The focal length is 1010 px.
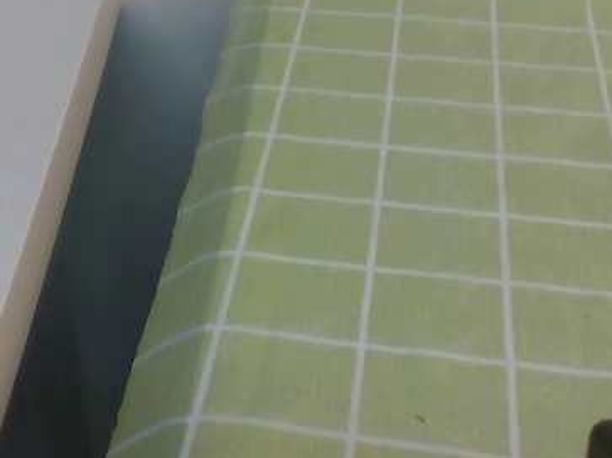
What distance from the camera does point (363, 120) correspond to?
42.0cm

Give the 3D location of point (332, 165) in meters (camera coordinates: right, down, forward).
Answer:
(0.010, -0.025, 0.396)

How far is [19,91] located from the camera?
437mm

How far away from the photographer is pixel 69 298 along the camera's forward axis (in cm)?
69.1

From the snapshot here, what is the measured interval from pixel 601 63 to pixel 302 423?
249 mm

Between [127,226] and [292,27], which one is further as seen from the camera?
[127,226]

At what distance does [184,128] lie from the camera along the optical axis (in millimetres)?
600

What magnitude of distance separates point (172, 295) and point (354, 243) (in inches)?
2.64

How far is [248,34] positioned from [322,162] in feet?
0.35

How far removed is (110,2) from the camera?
510 mm

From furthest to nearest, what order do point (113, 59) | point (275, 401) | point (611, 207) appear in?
point (113, 59)
point (611, 207)
point (275, 401)

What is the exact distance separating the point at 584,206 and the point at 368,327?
107 millimetres

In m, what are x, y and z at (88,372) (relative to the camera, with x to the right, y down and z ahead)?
(-0.158, 0.105, 0.735)

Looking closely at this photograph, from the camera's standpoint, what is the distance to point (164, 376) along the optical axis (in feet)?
1.03

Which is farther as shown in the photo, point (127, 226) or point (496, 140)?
point (127, 226)

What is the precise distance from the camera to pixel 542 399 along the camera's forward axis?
0.31m

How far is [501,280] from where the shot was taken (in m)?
0.35

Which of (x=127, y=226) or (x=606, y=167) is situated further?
(x=127, y=226)

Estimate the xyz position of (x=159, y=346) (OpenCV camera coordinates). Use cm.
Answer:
(-4.7, 3.8, 32.7)

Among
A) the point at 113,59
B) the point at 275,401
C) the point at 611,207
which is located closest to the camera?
the point at 275,401

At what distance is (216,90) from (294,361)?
0.17m

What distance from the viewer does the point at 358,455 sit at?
28.8 centimetres
